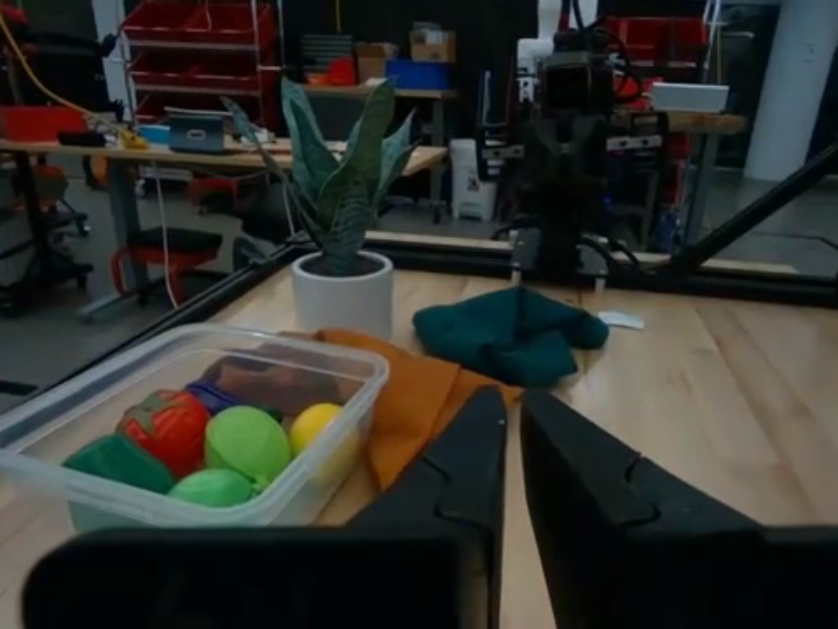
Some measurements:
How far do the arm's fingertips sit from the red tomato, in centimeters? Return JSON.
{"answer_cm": 29.9}
